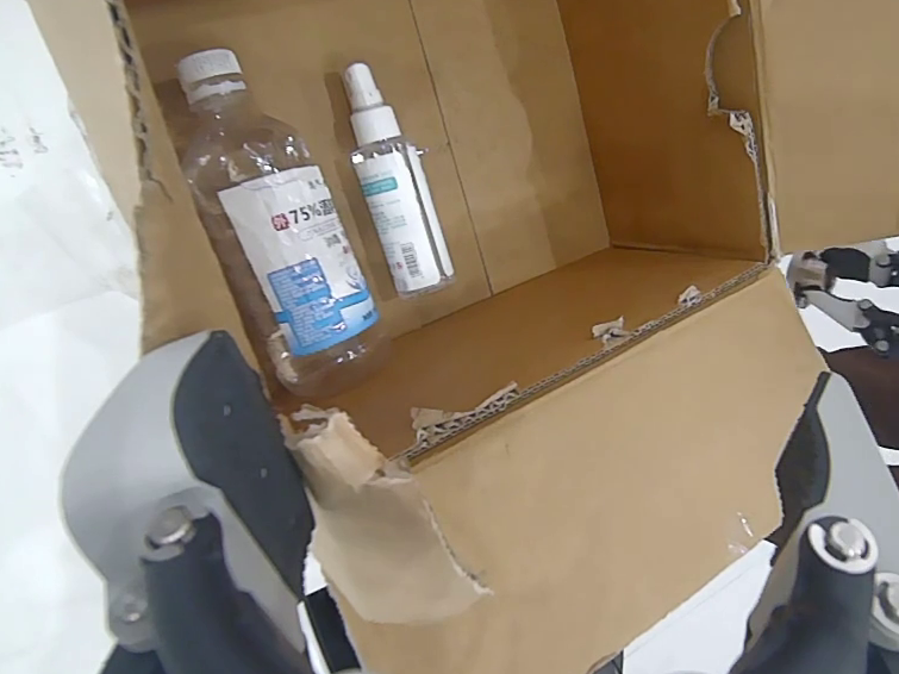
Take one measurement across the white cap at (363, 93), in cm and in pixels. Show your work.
Real size: about 4.5 cm
Opposite edges: (352, 63), (380, 140)
Size in the image = sqrt((380 - 352)^2 + (140 - 63)^2) = 82 px
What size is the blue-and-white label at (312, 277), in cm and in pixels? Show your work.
Real size: about 8.9 cm
Opposite edges: (266, 177), (342, 341)
Size in the image = sqrt((342 - 266)^2 + (341 - 177)^2) = 181 px
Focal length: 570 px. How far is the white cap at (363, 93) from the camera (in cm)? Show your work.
Depth = focal length * real size / size in the image = 570 * 4.5 / 82 = 31.3 cm
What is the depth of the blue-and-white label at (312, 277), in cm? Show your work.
Depth = focal length * real size / size in the image = 570 * 8.9 / 181 = 28.0 cm
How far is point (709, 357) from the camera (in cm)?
30.3
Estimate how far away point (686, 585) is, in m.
0.27
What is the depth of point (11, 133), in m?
0.27
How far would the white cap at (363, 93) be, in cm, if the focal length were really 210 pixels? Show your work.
Depth = focal length * real size / size in the image = 210 * 4.5 / 82 = 11.5 cm
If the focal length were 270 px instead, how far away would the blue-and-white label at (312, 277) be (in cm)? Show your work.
Depth = focal length * real size / size in the image = 270 * 8.9 / 181 = 13.3 cm
